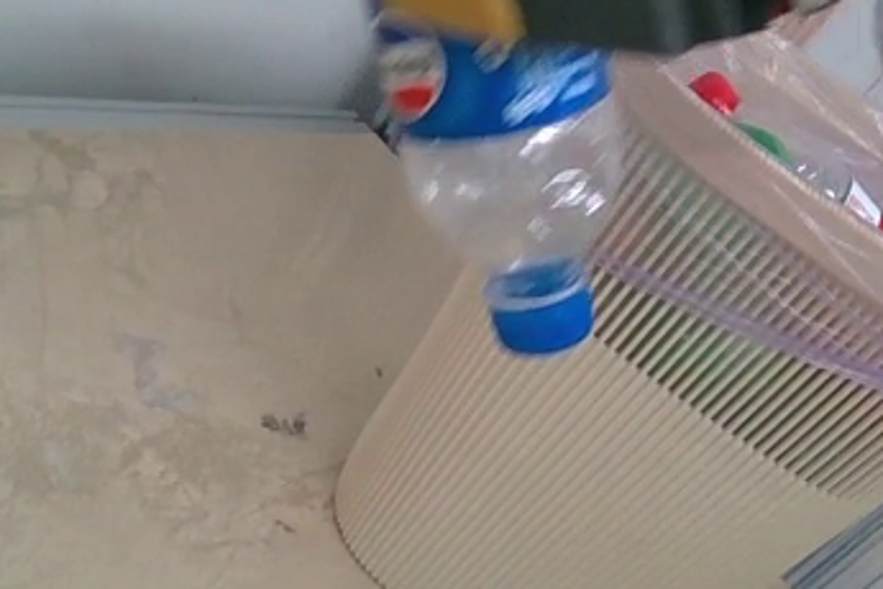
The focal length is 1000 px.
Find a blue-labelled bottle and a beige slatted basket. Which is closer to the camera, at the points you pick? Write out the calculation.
Blue-labelled bottle: pixel (510, 129), depth ≈ 25.0 cm
Beige slatted basket: pixel (572, 508), depth ≈ 46.9 cm
Comparison: 25.0 < 46.9
Closer: blue-labelled bottle
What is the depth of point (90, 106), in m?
0.718
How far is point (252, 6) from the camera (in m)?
0.838
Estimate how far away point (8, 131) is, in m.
0.638
